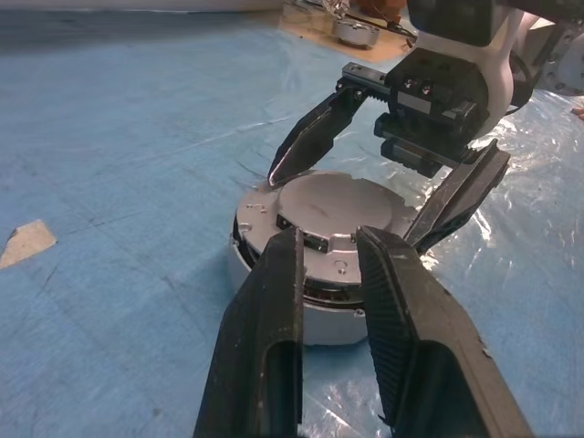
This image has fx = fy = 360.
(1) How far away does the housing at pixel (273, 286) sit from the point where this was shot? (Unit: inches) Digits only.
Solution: 2.8
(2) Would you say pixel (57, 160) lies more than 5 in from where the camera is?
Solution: yep
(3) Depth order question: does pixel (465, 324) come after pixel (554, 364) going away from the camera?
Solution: nope
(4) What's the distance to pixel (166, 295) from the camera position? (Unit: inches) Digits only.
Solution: 6.9
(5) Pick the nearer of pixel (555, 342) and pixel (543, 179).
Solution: pixel (555, 342)
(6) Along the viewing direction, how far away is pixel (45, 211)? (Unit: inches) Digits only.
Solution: 8.0
